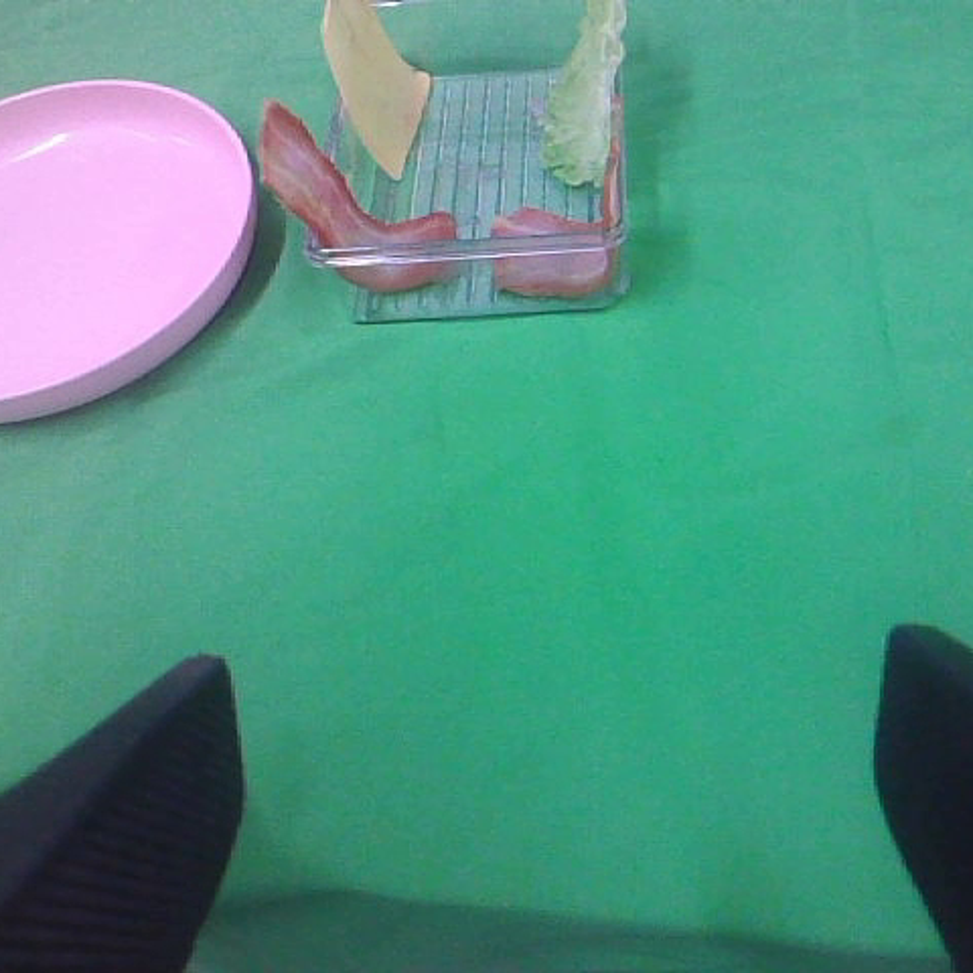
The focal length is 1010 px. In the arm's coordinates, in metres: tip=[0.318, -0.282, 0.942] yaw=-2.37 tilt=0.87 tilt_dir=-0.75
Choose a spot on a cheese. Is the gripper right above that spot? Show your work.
Cheese: at (376, 84)
Spot straight below the gripper: (557, 896)
Error right in the image ≈ -0.083 m
Error up in the image ≈ 0.362 m
Image right, in the arm's axes = (cos(yaw), sin(yaw)) = (cos(-2.37), sin(-2.37)) = (-0.717, -0.697)
Image up, in the arm's axes = (-sin(yaw), cos(yaw)) = (0.697, -0.717)
Move = error right · image right + error up · image up = -0.083 · (-0.717, -0.697) + 0.362 · (0.697, -0.717) = (0.312, -0.202) m
Goal = tip + move = (0.318, -0.282) + (0.312, -0.202) = (0.630, -0.484) m
Length of the move = √(0.312² + (-0.202)²) = 0.372 m
Lined up (within 0.02 m)? 0.372 ≥ 0.02, so no
